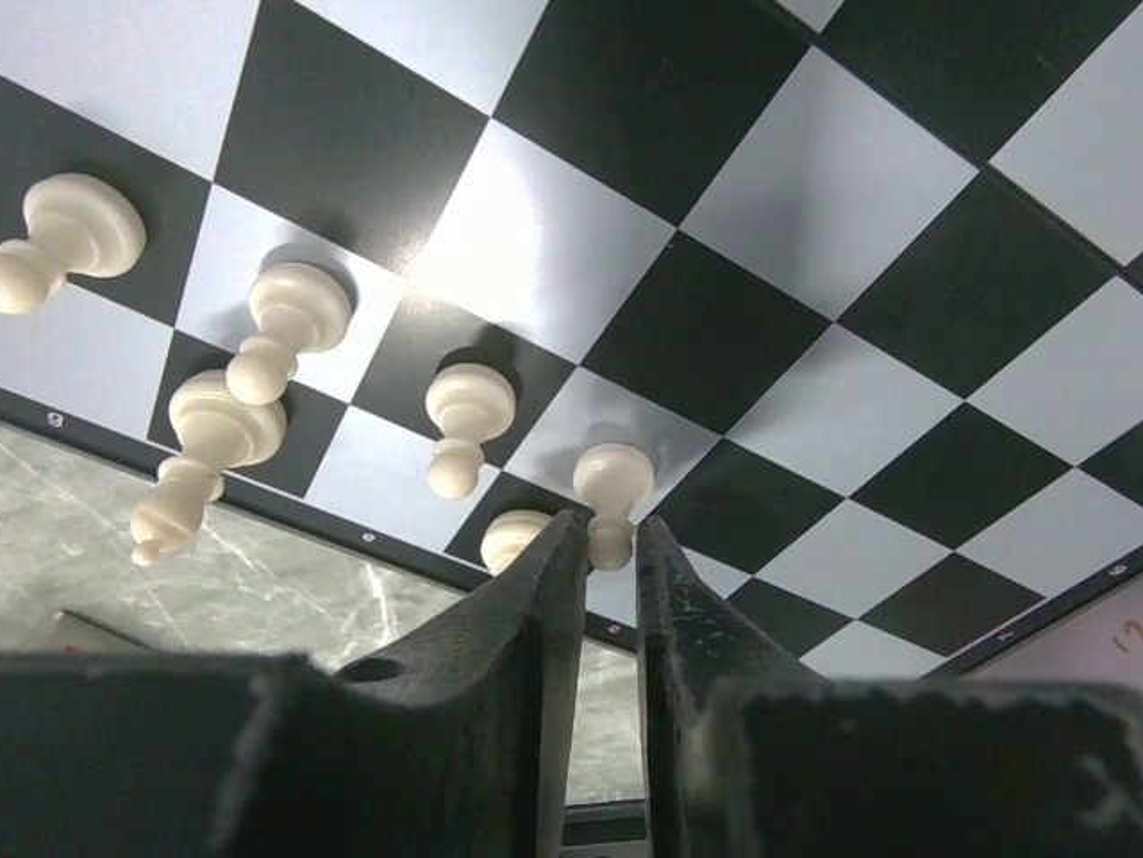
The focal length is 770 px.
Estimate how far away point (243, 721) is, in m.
0.032
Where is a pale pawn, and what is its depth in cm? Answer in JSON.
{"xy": [84, 222], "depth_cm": 11.3}
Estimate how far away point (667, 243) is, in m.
0.120
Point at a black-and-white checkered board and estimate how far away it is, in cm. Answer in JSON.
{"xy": [942, 260], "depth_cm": 12.1}
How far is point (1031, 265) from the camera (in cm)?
12.1
